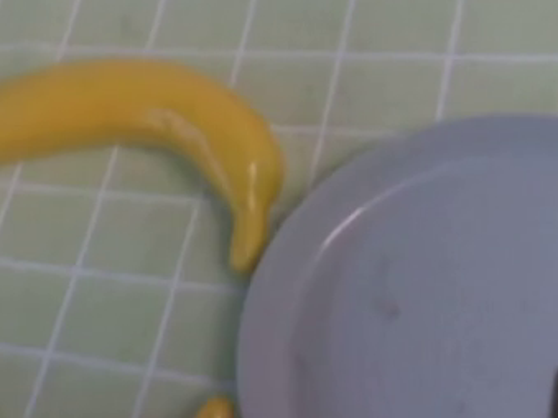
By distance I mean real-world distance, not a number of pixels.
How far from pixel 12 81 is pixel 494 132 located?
0.213 meters

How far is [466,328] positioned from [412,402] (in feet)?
0.113

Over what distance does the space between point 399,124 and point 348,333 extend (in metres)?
0.096

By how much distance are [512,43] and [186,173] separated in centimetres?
14.9

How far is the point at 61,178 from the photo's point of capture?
0.455 metres

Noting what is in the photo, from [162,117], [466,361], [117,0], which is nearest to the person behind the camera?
[466,361]

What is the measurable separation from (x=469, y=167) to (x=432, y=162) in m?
0.015

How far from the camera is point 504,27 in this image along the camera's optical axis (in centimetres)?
43.2

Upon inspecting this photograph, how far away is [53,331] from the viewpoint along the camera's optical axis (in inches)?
16.47

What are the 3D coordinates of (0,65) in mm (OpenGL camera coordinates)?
(-139, 72, -499)

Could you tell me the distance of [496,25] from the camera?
43.4 centimetres

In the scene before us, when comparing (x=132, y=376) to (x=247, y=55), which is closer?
(x=132, y=376)

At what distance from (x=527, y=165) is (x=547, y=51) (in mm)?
57

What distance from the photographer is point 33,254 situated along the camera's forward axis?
439 millimetres

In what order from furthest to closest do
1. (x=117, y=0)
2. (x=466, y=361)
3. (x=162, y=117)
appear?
(x=117, y=0) → (x=162, y=117) → (x=466, y=361)

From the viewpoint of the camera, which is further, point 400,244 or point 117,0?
point 117,0

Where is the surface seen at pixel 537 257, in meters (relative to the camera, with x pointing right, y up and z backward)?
(0.096, -0.018, -0.376)

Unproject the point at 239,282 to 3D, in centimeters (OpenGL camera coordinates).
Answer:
(-1.6, -3.0, -40.6)

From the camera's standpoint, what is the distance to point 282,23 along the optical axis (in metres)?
0.465

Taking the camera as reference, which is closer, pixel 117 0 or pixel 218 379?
pixel 218 379

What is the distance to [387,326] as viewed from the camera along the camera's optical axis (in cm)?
37.9

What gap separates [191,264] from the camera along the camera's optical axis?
416mm

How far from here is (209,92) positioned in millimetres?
422
